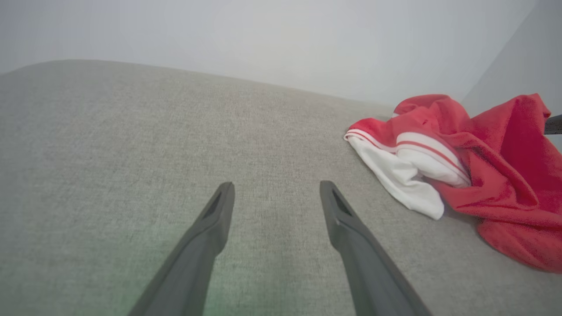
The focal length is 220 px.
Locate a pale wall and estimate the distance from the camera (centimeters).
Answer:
(263, 40), 48.8 centimeters

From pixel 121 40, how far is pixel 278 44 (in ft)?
1.137

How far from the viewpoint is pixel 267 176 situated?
18.4 centimetres

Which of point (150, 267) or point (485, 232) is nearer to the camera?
point (150, 267)

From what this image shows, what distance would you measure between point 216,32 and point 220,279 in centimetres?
51.3

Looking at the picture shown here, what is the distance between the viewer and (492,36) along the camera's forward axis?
53.9 cm

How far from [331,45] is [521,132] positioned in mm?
410

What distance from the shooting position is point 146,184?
15.6 cm

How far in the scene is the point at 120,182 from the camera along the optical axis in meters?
0.153

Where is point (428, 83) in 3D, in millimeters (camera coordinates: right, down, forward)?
(423, -244, 605)

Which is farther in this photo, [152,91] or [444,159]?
[152,91]

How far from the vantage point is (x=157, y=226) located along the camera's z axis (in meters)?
0.136

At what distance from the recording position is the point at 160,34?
456mm

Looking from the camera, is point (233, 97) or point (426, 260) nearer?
point (426, 260)

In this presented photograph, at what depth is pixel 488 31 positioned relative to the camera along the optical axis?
1.736 ft

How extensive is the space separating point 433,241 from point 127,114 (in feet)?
0.997

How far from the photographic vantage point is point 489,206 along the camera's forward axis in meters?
0.179

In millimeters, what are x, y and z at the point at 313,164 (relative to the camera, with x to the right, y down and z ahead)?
(31, -3, 206)
